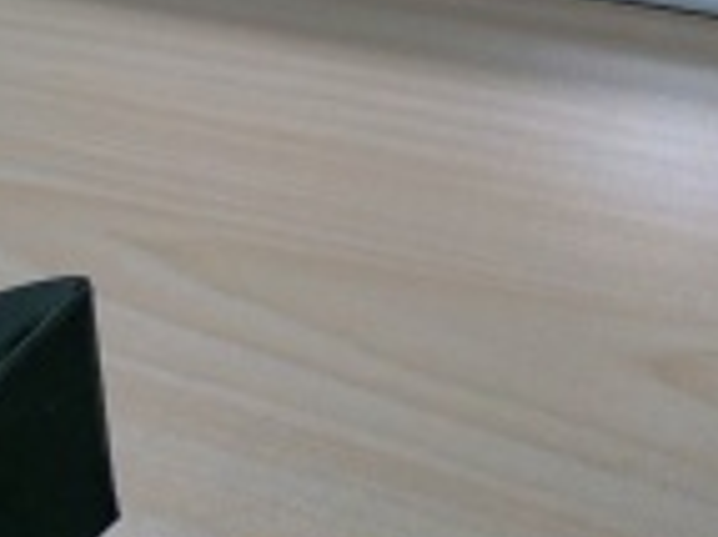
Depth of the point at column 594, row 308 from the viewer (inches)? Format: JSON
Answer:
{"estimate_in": 7.0}
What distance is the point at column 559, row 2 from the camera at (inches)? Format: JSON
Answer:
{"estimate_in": 10.0}
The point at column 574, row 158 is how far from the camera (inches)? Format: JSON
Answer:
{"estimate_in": 8.2}
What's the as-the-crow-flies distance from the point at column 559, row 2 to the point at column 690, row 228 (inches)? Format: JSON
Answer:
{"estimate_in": 3.4}
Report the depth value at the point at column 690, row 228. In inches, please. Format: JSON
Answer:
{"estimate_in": 7.4}
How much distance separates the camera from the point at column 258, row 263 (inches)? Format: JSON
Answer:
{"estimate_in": 7.7}
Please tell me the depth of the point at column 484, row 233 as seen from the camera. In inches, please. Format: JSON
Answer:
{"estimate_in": 7.7}
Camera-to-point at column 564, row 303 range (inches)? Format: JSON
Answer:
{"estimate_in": 7.0}
